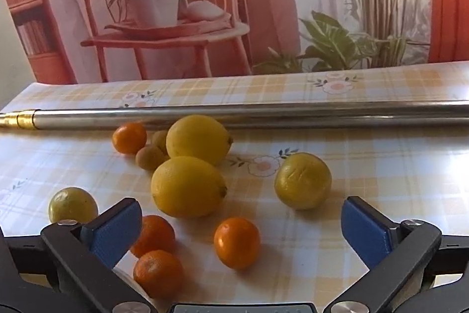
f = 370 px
The arm sets a ruler down so it separates the lemon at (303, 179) from the yellow-green fruit at (188, 186). Which side of the ruler is the lemon on in the image, left or right?
right
Dragging a cursor across the photo from the right edge to the left edge, which would it pass first, the lemon or the yellow-green fruit at (188, 186)?
the lemon
